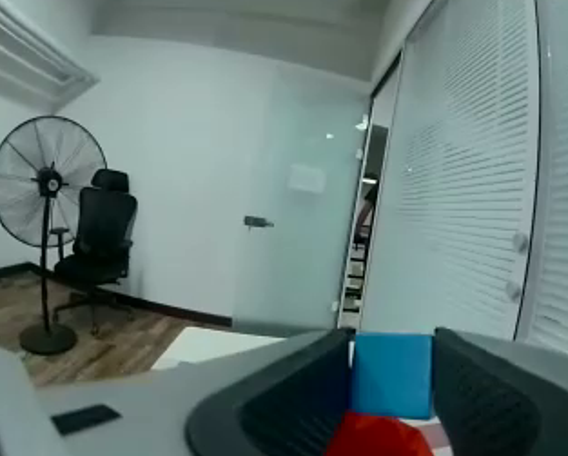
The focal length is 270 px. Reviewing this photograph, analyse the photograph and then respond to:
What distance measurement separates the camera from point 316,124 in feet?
7.589

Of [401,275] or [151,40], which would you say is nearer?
[401,275]

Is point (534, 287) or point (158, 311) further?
point (158, 311)

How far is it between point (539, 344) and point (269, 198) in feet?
7.159

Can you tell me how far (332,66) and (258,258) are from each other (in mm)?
1902

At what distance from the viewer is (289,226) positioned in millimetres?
2390

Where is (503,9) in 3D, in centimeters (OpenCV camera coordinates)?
(58.6, -65.2, 46.7)

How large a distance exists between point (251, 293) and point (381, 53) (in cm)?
236.3

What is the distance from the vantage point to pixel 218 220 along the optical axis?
2.461 m

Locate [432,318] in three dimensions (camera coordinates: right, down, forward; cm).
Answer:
(44.0, 29.8, 74.5)

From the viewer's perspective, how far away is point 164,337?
2202 millimetres

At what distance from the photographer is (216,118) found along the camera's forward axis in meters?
2.411

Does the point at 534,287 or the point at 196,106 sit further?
the point at 196,106

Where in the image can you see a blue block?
(391, 376)

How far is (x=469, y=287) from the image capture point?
58.2 cm

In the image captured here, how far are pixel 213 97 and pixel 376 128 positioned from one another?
1.535 metres

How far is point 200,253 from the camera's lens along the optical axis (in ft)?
8.203

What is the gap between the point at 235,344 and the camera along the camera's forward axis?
738 mm
